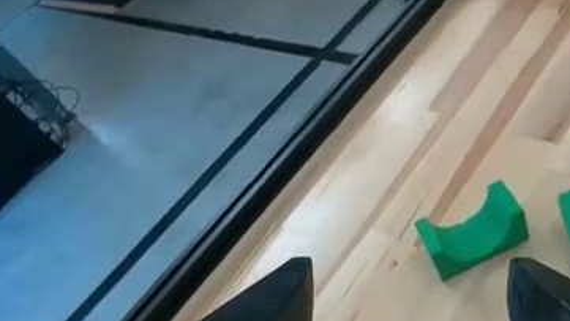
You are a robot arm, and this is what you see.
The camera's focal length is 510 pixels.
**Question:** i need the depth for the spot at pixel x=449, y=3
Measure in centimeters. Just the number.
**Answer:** 49.8

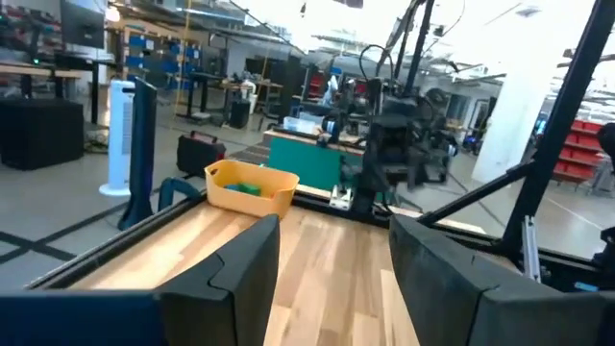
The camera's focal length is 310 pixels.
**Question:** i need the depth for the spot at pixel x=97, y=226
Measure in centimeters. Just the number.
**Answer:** 203.6

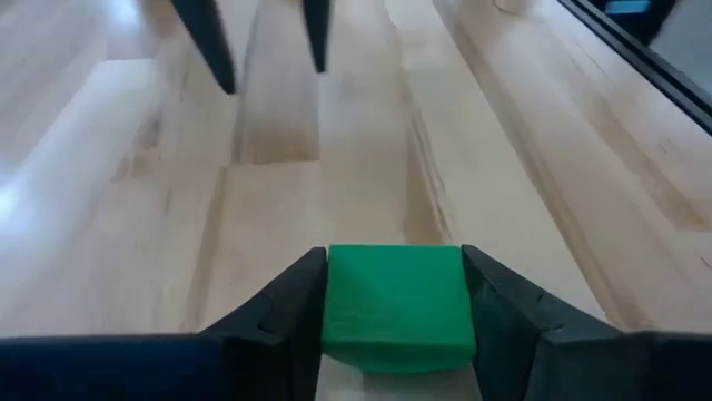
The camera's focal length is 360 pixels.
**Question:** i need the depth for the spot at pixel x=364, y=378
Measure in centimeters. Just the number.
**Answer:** 9.9

